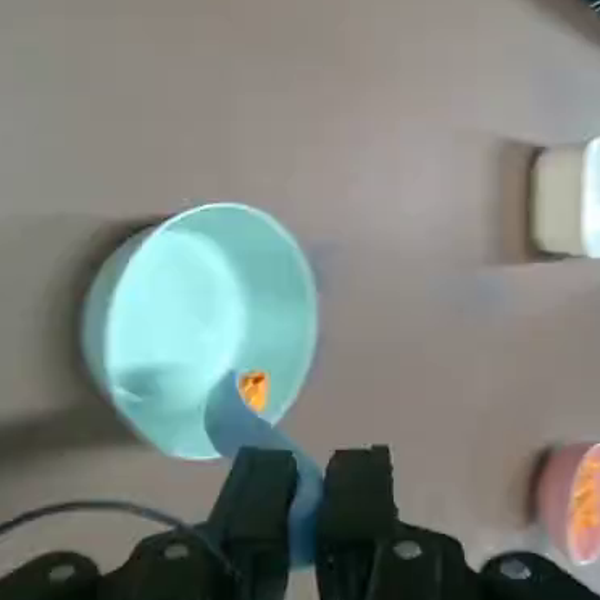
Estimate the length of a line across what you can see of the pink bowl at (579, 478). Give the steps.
True span ~ 13.2 cm
Opposite edges: (578, 444), (578, 563)
Span in the image = 563 - 444 = 119 px
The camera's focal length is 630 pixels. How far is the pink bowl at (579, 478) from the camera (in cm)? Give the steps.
Depth = focal length * true span / span in the image = 630 * 13.2 / 119 = 69.9 cm
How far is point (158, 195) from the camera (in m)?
0.312
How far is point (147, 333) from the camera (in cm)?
30.8
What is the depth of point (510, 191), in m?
0.602
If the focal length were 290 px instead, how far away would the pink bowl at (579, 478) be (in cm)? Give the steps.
Depth = focal length * true span / span in the image = 290 * 13.2 / 119 = 32.2 cm
